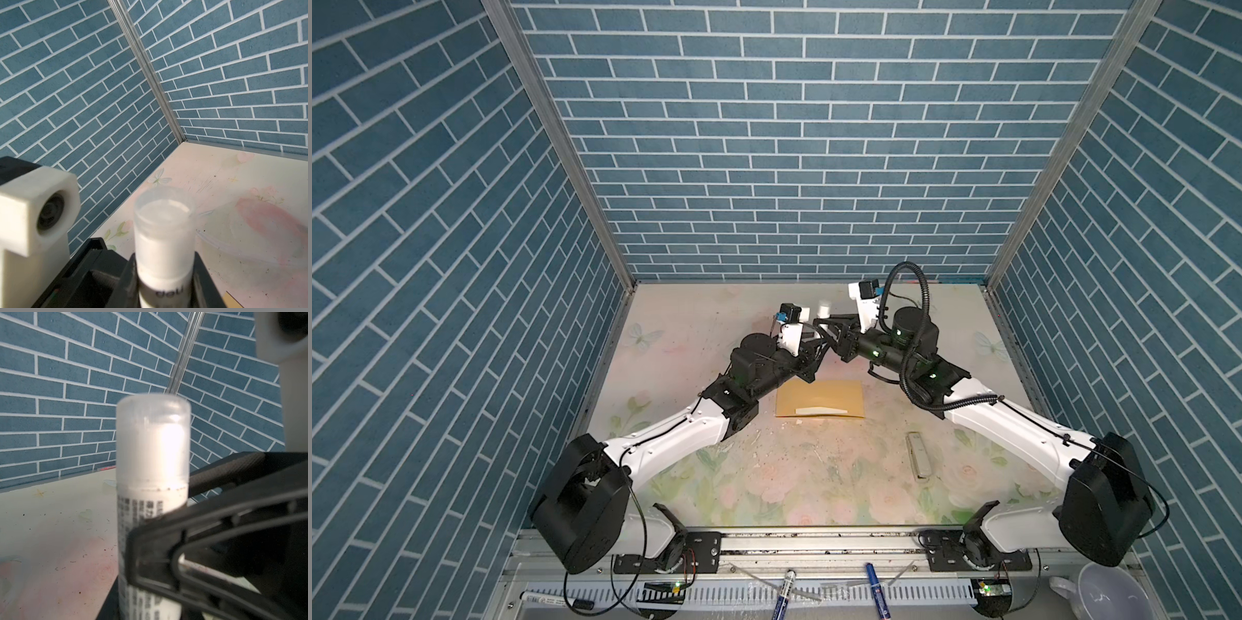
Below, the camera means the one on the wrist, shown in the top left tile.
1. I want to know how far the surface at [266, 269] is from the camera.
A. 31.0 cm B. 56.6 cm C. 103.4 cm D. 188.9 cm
A.
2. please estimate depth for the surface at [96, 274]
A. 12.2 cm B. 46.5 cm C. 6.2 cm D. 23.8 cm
A.
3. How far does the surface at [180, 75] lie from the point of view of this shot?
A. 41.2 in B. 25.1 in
B.
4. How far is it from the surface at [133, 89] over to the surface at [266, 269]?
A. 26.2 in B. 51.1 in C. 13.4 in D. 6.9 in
A.
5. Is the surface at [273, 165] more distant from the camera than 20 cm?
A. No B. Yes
B.
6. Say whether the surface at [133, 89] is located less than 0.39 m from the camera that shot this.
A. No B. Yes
A.
